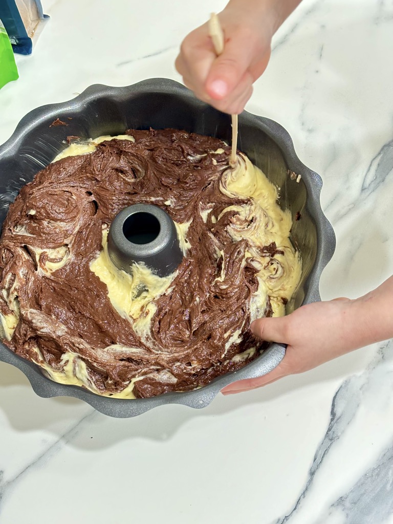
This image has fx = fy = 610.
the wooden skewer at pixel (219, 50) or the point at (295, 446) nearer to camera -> the wooden skewer at pixel (219, 50)
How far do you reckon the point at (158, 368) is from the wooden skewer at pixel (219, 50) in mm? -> 228 millimeters
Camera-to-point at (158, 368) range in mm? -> 454 millimeters
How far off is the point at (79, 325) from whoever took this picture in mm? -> 475 millimeters
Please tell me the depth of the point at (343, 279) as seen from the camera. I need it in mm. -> 538 millimeters
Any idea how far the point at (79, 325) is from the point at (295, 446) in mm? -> 197 millimeters
